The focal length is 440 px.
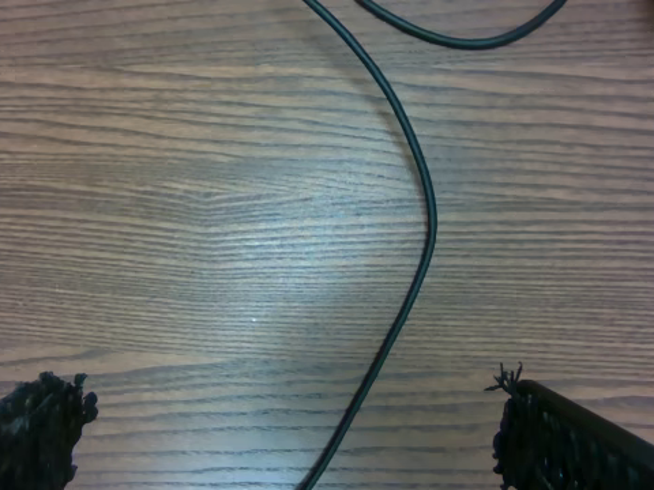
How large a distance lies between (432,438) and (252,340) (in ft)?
0.349

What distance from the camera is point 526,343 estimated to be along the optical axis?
23.4 cm

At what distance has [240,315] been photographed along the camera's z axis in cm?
23.9

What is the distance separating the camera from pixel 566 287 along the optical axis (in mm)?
235

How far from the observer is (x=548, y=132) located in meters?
0.240

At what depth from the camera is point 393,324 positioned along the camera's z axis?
0.235 metres

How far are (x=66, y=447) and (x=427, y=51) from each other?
241 millimetres

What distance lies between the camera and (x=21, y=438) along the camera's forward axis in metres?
0.072

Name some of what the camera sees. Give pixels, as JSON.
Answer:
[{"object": "cable", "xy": [431, 232]}]

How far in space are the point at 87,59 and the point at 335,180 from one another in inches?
6.42

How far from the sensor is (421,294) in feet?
0.777

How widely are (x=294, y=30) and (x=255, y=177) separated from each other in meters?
0.086

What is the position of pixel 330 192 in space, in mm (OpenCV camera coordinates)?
(1, -28, 241)

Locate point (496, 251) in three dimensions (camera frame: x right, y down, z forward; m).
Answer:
(0.088, 0.003, 0.237)

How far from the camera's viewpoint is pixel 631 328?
0.233 meters
